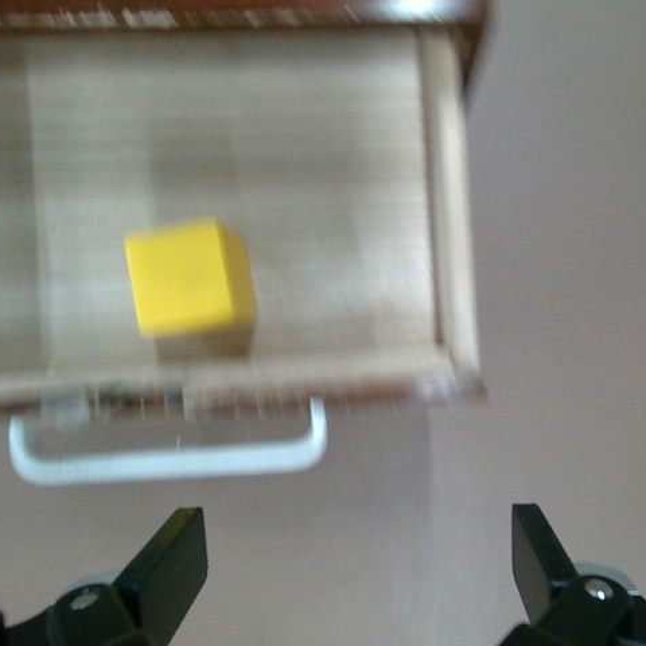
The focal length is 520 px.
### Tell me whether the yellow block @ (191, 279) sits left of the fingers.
yes

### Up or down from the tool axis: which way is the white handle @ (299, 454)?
down

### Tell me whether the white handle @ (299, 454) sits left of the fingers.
yes

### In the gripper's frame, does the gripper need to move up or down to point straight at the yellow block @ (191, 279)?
up

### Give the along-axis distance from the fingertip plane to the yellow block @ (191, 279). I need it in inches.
3.9 inches

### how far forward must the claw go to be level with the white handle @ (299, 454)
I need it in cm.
10.8 centimeters

